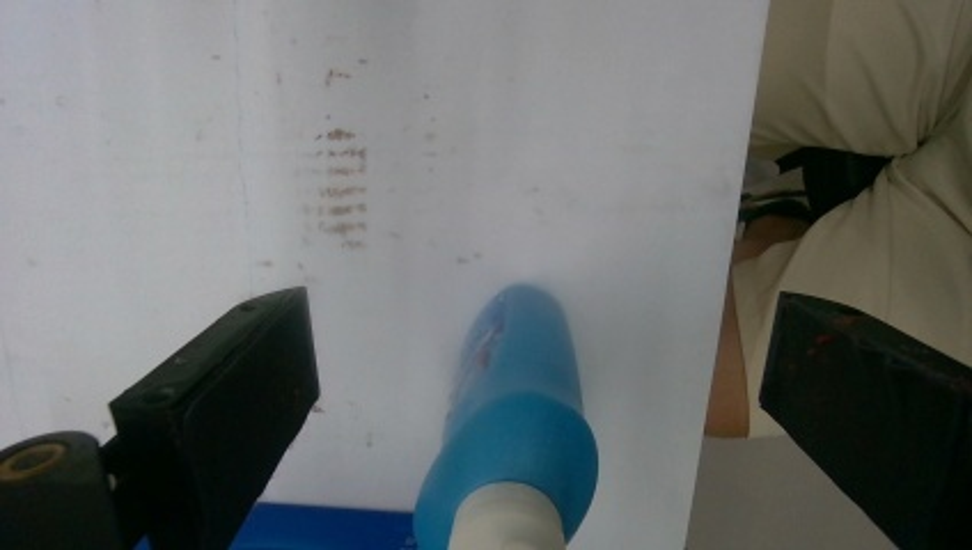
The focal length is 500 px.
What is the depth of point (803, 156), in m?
0.522
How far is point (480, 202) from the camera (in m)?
0.289
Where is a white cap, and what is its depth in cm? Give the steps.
Location: (507, 519)
Edge pixels: (457, 515), (558, 515)
Size in pixels = 558 - 457 = 101 px
Physical size ≈ 2.6 cm
Distance from the camera = focal length × physical size / size in pixels = 500 × 2.6 / 101 = 12.9 cm
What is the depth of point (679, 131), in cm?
27.4
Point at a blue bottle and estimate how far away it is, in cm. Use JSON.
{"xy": [512, 480], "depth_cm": 13.5}
